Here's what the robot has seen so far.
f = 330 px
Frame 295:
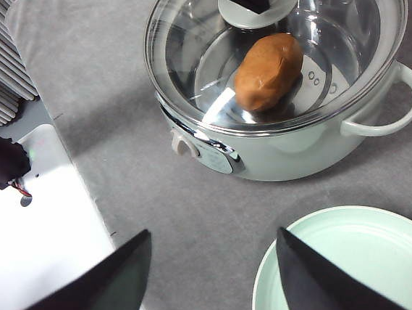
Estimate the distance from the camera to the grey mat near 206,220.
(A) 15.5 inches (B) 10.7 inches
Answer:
A
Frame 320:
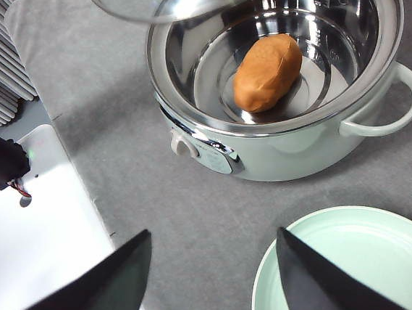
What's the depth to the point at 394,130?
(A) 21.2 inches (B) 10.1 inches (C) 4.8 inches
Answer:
B
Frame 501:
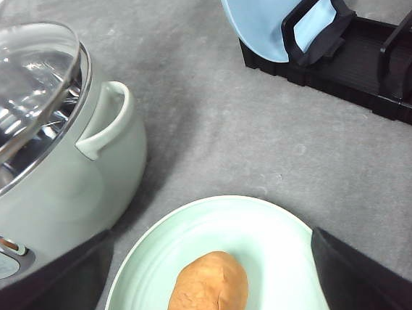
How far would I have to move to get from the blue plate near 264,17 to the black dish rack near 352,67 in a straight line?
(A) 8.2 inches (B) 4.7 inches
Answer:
B
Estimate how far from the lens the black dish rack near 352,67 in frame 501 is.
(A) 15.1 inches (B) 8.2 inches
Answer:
A
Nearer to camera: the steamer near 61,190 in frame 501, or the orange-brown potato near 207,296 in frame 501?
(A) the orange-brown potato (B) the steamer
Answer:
A
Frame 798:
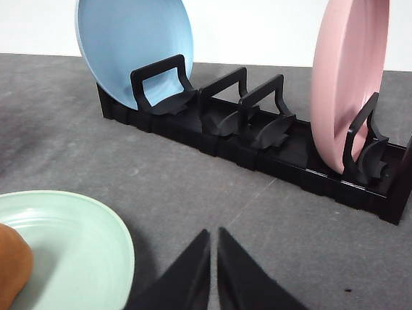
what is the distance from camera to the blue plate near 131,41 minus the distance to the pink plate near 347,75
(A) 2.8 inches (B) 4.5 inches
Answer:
B
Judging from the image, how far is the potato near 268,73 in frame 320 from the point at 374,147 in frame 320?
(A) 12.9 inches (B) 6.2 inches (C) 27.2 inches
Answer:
B
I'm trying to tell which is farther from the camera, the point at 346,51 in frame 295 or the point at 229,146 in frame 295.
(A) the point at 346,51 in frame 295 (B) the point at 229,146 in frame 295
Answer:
A
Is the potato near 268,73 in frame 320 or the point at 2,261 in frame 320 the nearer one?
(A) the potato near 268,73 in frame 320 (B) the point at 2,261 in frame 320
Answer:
A
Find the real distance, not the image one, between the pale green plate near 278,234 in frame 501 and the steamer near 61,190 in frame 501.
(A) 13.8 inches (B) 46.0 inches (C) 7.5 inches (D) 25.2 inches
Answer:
C
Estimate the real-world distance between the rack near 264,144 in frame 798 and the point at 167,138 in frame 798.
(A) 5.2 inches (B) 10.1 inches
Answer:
A
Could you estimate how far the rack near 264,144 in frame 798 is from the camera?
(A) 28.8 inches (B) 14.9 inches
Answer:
B
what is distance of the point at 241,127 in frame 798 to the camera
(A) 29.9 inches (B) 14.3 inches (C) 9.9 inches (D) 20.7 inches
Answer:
B
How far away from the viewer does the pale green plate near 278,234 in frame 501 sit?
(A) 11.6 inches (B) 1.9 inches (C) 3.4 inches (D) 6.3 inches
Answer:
A
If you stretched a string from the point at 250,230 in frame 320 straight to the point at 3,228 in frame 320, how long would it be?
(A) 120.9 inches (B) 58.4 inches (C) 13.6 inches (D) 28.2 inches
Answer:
C
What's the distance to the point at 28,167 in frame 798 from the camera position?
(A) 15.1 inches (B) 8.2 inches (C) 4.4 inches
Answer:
A
